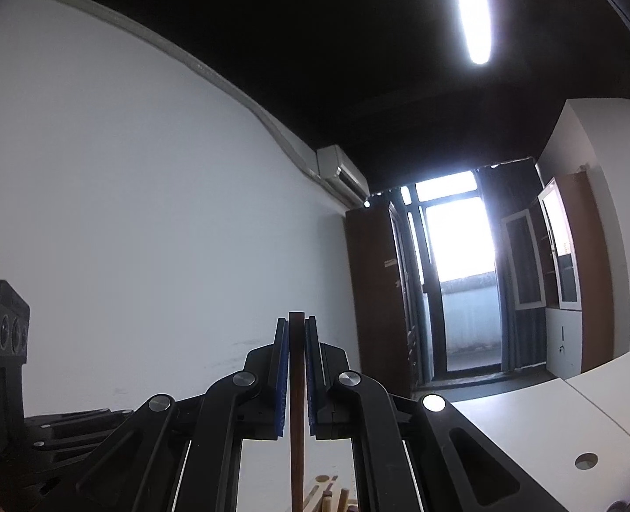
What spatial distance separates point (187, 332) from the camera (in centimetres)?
78.8

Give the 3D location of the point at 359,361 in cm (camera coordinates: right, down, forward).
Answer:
(38.2, 88.6, 214.0)

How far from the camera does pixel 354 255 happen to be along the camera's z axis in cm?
229.1

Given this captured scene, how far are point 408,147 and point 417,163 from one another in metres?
0.262

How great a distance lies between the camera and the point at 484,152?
2342 millimetres

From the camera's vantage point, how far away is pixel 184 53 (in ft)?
2.867

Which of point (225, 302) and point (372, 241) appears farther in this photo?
point (372, 241)

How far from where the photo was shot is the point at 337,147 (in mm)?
2072

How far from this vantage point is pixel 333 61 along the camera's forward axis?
158.9 cm

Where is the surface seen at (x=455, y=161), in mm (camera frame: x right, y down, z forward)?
(1550, -1039, 2531)

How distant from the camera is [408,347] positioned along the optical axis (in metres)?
2.002

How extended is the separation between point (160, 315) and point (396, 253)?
180.9 centimetres

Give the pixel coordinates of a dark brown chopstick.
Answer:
(297, 437)

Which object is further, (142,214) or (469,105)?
(469,105)

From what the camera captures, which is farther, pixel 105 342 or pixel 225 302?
pixel 225 302

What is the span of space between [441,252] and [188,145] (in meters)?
2.822

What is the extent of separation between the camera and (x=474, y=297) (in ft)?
8.757

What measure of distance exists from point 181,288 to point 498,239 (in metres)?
2.935
